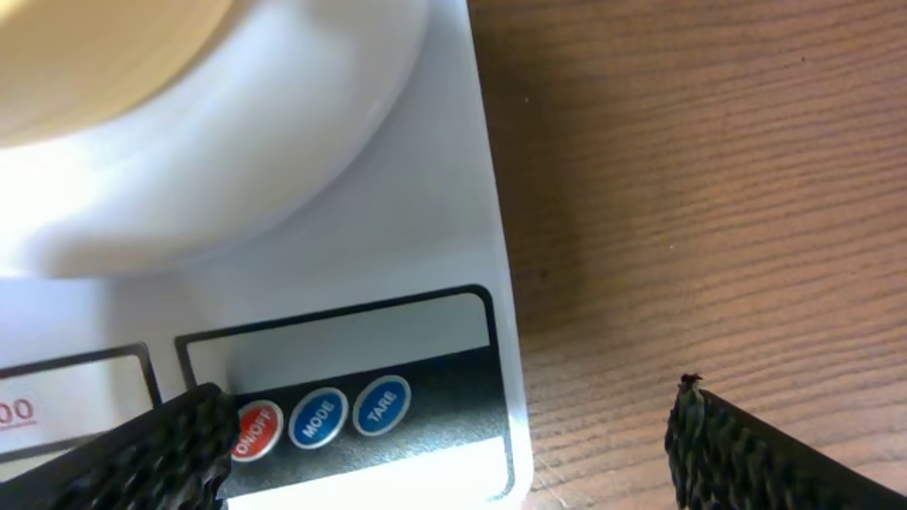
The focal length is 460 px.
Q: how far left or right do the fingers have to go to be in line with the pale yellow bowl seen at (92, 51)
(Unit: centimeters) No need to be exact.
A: 5 cm to the left
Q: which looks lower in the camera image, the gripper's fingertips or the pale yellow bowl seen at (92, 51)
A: the gripper's fingertips
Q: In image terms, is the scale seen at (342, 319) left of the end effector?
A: yes
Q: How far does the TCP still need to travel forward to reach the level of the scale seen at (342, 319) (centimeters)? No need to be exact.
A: approximately 1 cm
